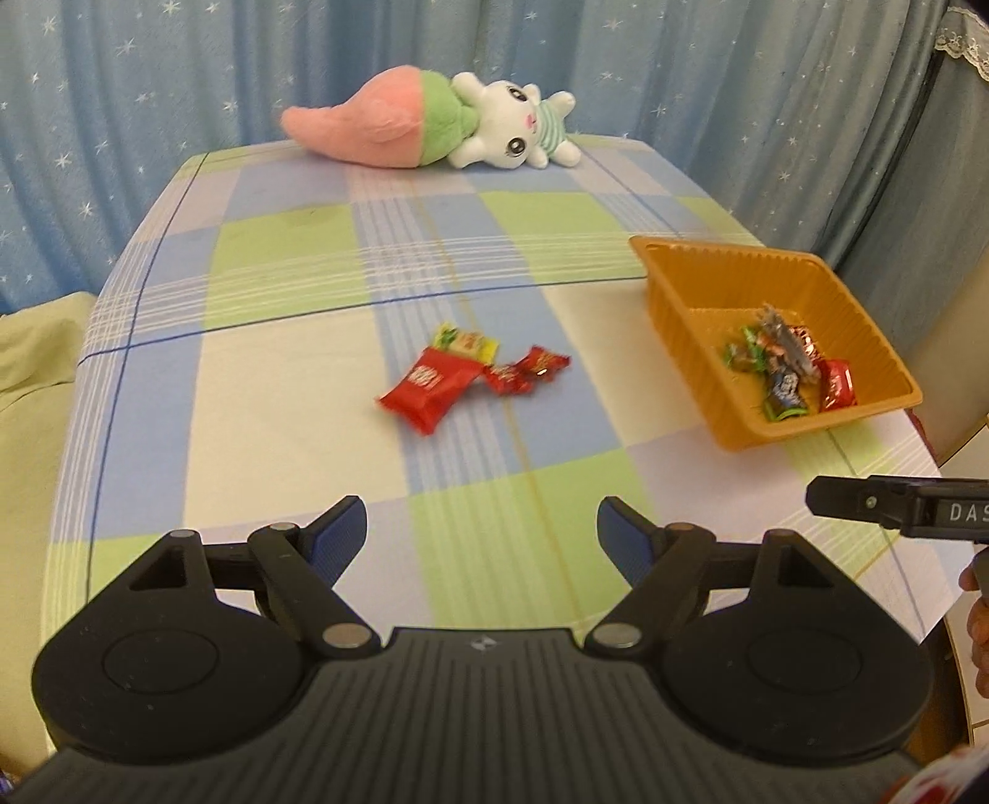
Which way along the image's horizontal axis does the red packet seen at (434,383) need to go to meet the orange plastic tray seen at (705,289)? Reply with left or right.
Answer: Right
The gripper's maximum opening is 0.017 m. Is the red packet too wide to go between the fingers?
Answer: Yep
